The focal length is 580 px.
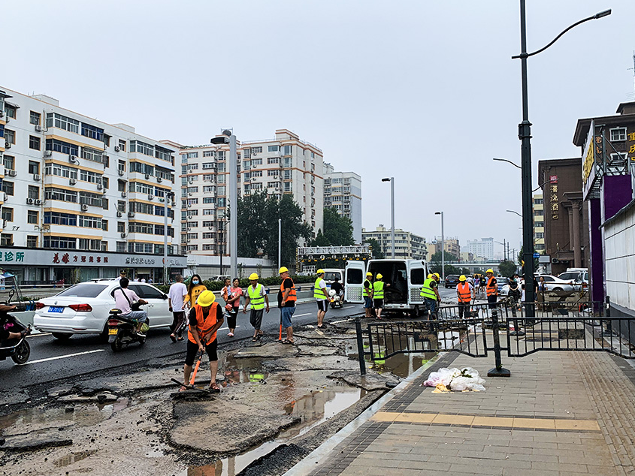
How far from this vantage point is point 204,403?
7636 millimetres

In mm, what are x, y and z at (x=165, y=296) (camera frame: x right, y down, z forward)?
(-4157, 1624, 15954)

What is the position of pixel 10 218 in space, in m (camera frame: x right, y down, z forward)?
(-26.45, -1.69, 50.62)

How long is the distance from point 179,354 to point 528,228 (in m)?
8.62

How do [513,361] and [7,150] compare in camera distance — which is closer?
[513,361]

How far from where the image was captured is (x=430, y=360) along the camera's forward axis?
10.8 metres

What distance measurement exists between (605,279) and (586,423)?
38.3ft

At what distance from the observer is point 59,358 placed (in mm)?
11320

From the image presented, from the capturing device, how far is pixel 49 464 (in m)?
5.26

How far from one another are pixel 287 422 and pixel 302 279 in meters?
55.4

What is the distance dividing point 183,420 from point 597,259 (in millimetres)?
15756

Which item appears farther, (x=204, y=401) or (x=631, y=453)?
(x=204, y=401)

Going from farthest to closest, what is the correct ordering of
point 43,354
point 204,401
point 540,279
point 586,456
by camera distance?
1. point 540,279
2. point 43,354
3. point 204,401
4. point 586,456

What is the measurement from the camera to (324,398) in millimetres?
8137

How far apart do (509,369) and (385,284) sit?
1195 cm

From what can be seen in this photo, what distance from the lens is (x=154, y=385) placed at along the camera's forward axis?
28.7 ft

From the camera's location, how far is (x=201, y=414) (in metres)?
7.04

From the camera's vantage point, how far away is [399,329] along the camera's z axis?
33.3 feet

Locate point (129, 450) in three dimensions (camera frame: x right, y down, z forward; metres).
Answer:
(-1.84, 2.09, 5.67)

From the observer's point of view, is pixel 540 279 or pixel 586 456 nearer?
pixel 586 456

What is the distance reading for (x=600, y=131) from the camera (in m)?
16.3

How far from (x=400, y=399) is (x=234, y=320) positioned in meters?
8.83

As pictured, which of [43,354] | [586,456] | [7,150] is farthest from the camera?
[7,150]
